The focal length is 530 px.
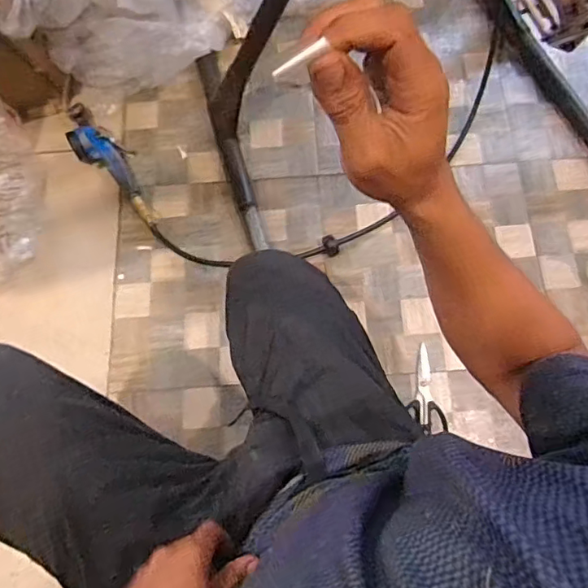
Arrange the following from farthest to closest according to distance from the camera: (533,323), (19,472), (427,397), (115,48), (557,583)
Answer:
(115,48) → (427,397) → (19,472) → (533,323) → (557,583)

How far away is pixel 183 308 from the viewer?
0.983 m

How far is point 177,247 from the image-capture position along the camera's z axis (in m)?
1.024

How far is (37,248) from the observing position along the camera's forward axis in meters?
1.050

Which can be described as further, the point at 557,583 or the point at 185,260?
the point at 185,260

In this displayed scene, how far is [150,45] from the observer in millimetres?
1036

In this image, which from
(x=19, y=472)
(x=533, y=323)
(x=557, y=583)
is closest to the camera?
(x=557, y=583)

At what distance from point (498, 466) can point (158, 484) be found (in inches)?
14.42

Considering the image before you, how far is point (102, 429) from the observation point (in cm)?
55.5

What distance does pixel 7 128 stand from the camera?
1.085m

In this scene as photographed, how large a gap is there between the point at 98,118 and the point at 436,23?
0.781 metres

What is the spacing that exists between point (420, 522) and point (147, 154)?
0.940 meters

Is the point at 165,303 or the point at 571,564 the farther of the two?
the point at 165,303

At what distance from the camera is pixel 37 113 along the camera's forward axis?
1.137 m

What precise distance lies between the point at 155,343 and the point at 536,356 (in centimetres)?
72.0

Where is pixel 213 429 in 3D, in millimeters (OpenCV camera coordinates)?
(-135, 228, 921)

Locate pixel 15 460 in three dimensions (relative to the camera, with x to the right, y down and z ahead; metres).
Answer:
(-0.262, 0.155, 0.521)

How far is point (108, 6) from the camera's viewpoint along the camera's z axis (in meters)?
0.991

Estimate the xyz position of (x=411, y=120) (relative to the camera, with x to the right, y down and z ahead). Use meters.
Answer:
(0.062, -0.092, 0.272)

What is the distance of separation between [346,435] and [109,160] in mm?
760

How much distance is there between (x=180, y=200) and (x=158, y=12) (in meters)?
0.392

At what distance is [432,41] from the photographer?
1158 millimetres
